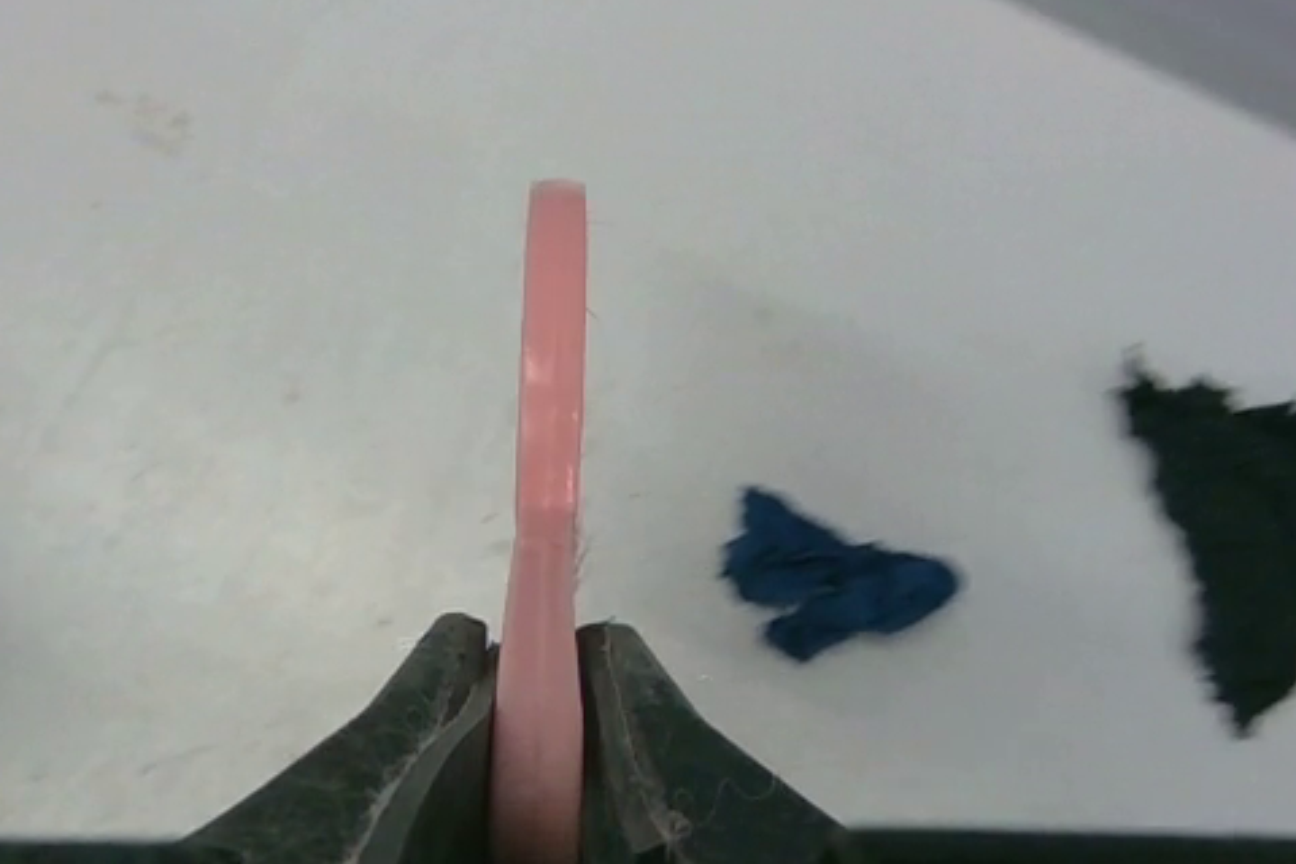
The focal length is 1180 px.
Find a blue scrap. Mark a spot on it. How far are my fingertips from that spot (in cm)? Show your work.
Where the fingertips would meet: pixel (531, 644), depth ≈ 14.9 cm
Blue scrap: pixel (854, 589), depth ≈ 39.6 cm
Ahead = object depth − fingertip depth = 39.6 − 14.9 = 24.7 cm
Right of the fingertips ≈ 10.4 cm
Down from the fingertips ≈ 1.2 cm
Straight-line distance = √(ahead² + right² + down²) = √(24.7² + 10.4² + 1.2²) = 26.8 cm
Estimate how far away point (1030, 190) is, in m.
0.45
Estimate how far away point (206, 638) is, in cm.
39.8
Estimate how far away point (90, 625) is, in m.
0.40
